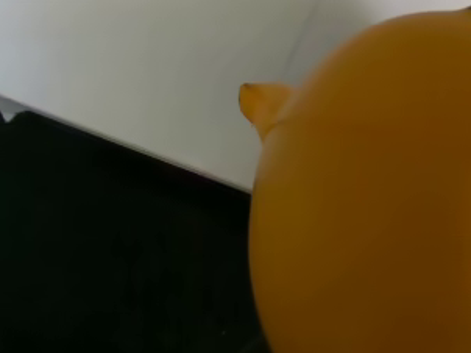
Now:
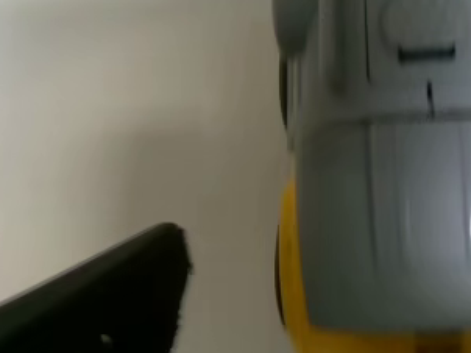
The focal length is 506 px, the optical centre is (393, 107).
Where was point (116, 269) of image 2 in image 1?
on the gripper
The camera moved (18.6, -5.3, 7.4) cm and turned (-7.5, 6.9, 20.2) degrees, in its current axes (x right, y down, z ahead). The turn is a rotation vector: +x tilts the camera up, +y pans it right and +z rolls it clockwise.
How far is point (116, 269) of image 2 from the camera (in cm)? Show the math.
In image 1: it moves with the camera, so can't triangulate
Estimated depth ≈ 7.7 cm
